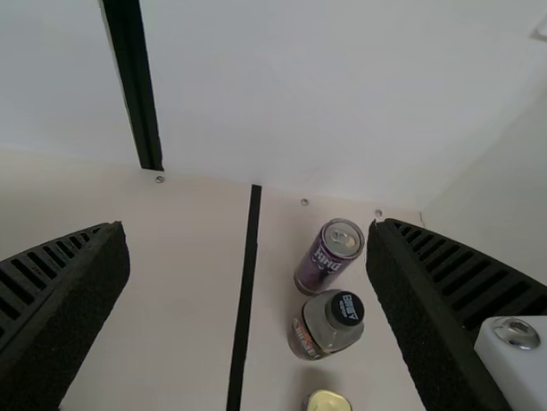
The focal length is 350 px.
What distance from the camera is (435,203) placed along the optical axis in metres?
0.62

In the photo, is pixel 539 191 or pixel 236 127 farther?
pixel 236 127

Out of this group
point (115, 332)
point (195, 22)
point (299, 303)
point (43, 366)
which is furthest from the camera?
point (299, 303)

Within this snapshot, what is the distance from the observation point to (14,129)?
0.55 metres

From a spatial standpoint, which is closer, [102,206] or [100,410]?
[100,410]

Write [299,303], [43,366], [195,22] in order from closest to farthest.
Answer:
[43,366]
[195,22]
[299,303]

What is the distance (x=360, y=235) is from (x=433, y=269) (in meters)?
0.36

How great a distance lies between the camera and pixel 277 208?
617 mm

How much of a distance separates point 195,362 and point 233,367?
5.1 cm

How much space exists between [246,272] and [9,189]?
15.70 inches

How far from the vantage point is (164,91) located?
18.50 inches

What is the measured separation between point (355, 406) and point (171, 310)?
11.27 inches

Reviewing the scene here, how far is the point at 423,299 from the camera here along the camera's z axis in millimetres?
77

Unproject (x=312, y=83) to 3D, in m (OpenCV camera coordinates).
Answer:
(0.050, -0.154, 0.443)

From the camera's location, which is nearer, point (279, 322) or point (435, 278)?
point (435, 278)

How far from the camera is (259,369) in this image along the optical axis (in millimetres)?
476

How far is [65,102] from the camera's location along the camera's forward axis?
49.7cm

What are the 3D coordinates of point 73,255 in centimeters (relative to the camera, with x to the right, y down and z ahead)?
(-5.3, 1.3, 9.2)

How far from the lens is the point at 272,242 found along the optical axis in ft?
1.91

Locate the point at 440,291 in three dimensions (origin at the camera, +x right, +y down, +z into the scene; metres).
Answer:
(0.038, 0.019, 0.079)

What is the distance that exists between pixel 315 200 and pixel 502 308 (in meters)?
0.57

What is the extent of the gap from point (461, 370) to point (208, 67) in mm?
439

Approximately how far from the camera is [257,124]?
50.9cm
